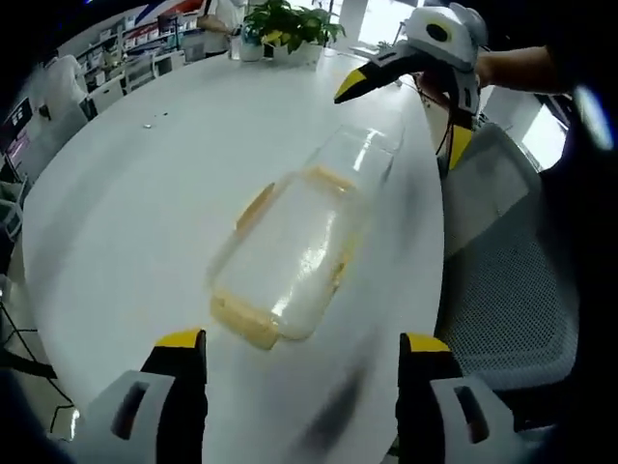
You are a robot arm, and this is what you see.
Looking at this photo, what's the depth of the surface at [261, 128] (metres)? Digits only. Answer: 0.305
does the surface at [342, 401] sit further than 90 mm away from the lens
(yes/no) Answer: yes
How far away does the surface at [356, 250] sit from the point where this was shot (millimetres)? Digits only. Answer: 210
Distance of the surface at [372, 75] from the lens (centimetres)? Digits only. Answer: 16.2
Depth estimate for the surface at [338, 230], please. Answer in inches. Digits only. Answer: 8.6
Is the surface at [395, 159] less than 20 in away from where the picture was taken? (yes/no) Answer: yes
